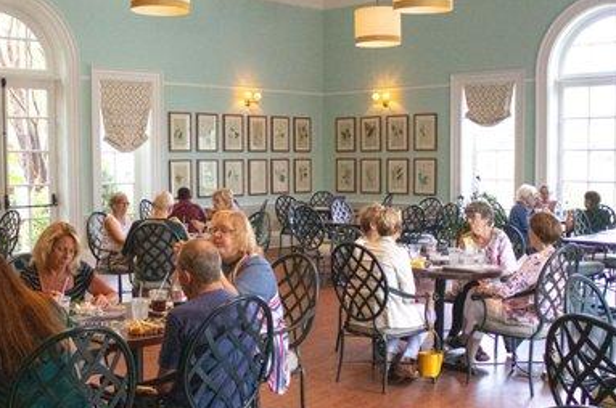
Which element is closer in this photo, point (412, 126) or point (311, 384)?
point (311, 384)

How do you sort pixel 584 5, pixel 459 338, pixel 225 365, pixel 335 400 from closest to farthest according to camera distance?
pixel 225 365 < pixel 335 400 < pixel 459 338 < pixel 584 5

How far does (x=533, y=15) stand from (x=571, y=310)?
8494 mm

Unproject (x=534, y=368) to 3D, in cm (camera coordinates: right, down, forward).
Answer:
(160, 117, 626)

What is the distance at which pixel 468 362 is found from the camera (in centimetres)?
598

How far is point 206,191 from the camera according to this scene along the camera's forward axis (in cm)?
1263

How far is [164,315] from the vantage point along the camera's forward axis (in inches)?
165

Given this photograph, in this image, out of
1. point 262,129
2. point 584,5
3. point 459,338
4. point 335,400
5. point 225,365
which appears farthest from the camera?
point 262,129

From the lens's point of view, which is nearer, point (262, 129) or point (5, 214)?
point (5, 214)

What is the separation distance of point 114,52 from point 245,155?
108 inches

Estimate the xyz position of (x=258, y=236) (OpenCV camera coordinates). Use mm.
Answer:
(-582, 384, 10151)

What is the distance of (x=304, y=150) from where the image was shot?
14275 mm

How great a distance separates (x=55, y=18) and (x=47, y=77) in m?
0.74

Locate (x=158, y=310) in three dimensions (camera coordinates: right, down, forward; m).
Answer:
(-0.73, 0.52, 4.24)

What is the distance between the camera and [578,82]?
11.8m

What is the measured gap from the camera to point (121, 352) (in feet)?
10.4

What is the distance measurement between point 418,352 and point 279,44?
853 cm

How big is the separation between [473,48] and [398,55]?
1299 millimetres

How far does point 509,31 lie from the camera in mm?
12226

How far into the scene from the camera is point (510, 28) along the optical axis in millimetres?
12196

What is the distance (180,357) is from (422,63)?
10.4 metres

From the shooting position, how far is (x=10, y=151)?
10510 mm

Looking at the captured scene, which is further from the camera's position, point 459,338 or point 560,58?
point 560,58
